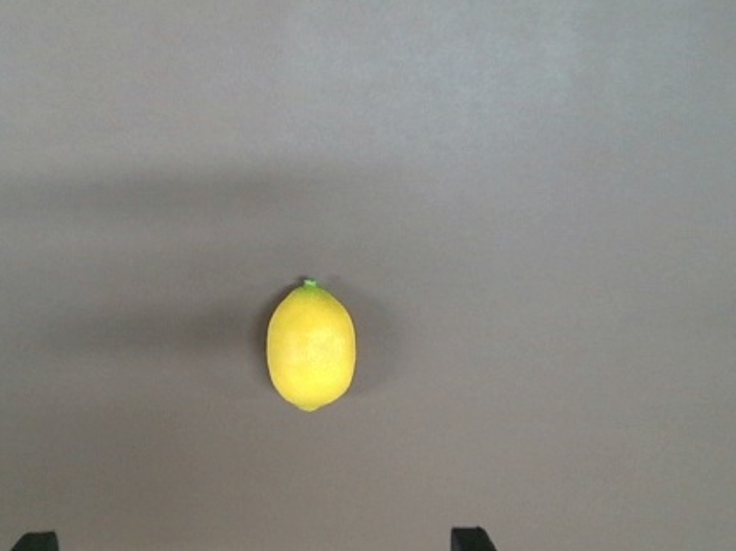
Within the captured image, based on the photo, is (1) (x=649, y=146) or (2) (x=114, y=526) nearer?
(1) (x=649, y=146)

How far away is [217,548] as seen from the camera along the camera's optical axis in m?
0.52

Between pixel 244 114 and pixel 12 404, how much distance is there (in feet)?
0.95

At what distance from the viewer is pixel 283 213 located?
475 millimetres

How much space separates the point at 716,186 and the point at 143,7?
41.3cm

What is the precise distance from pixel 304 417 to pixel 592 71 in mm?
320

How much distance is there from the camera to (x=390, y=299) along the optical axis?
0.49 m

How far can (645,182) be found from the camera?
484mm

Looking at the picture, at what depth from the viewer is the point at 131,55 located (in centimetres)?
44.6

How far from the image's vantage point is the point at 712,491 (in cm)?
53.7

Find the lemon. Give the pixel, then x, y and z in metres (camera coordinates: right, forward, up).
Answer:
(311, 347), at (-0.038, 0.439, -0.048)

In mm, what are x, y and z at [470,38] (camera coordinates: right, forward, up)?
(68, 458, 158)

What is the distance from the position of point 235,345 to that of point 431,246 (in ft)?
0.53

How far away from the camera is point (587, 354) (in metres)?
0.51

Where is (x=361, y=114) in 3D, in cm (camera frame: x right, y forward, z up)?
(-0.6, 46.3, 11.1)

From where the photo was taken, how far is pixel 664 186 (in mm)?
485

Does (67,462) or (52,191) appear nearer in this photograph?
(52,191)
